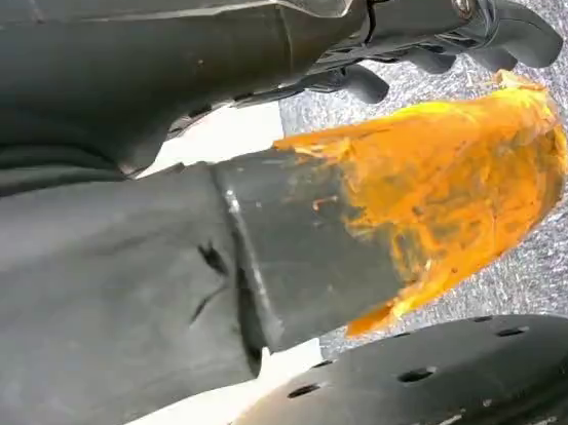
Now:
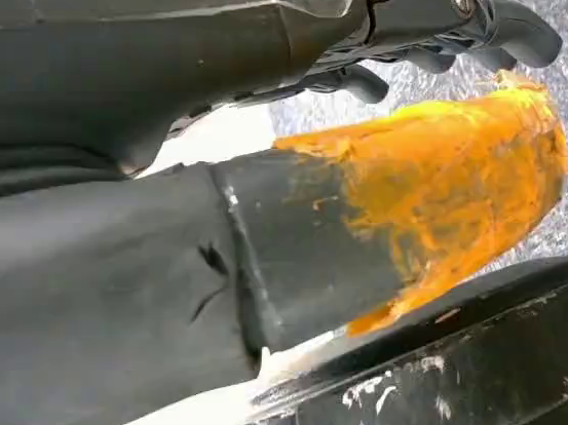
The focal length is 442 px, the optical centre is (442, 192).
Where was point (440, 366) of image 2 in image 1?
out of view
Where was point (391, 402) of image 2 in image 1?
out of view
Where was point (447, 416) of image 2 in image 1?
out of view
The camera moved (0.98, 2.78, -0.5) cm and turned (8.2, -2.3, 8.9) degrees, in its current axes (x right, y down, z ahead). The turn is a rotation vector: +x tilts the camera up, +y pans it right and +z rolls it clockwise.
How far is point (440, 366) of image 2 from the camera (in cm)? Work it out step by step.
Match in image 1: out of view, so can't triangulate
Depth ≈ 6.5 cm
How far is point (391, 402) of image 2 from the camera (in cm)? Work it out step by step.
Match in image 1: out of view, so can't triangulate
Depth ≈ 6.4 cm
